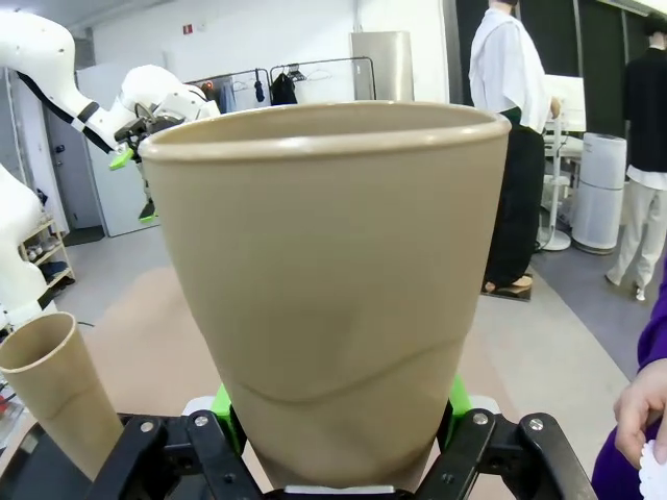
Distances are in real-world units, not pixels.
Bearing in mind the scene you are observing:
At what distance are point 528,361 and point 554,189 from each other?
1.371 metres

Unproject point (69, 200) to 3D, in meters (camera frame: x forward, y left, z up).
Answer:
(3.991, 3.491, 0.773)

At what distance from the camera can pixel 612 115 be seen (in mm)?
3446

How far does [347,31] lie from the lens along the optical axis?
325.3 centimetres

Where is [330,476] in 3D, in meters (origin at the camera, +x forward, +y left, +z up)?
(0.095, 0.002, -0.061)

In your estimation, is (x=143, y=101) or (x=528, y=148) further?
(x=528, y=148)

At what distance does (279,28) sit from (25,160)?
8.880 ft

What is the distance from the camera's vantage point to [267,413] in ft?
0.281

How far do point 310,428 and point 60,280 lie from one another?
3736mm

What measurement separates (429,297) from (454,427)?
0.193 ft

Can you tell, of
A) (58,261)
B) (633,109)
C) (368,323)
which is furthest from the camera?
(58,261)

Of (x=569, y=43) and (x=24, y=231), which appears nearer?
(x=24, y=231)

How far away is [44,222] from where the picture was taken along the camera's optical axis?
244.7cm

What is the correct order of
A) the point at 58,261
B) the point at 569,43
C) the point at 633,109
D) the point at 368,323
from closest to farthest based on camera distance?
the point at 368,323 < the point at 633,109 < the point at 58,261 < the point at 569,43

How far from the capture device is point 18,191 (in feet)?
1.705

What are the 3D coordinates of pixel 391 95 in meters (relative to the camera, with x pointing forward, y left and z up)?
(3.556, -0.532, 1.668)

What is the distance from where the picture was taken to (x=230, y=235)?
6.0cm

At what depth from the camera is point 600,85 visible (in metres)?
3.311

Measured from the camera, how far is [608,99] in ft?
11.053

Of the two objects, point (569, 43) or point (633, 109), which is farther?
point (569, 43)

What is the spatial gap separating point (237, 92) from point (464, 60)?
239.1cm

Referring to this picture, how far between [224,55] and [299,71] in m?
0.780

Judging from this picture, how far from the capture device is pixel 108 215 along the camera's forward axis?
3735mm
